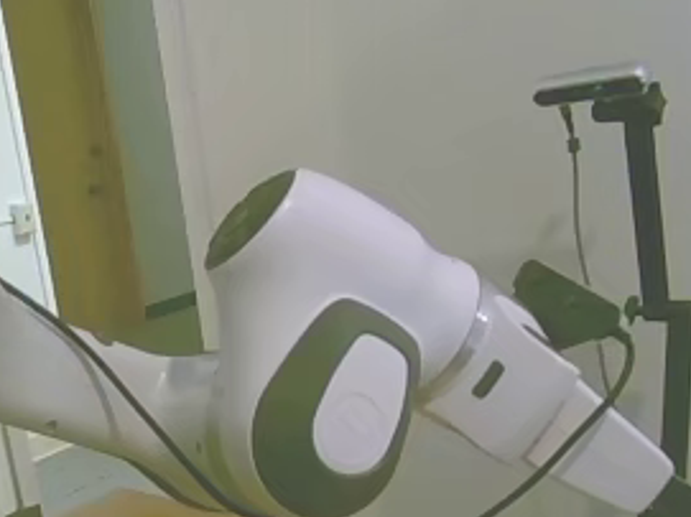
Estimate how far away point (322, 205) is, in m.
0.497
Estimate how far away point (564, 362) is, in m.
0.501
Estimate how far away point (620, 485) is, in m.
0.517
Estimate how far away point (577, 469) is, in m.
0.512
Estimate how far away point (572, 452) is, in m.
0.510
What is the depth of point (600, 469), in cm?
51.3
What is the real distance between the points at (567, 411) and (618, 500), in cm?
5.5
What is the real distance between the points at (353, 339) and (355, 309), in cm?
1.9
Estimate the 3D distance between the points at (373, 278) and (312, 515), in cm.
12.2
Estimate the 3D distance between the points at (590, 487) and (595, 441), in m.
0.025
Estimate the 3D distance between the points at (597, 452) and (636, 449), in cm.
2.0
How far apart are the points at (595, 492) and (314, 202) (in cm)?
20.7
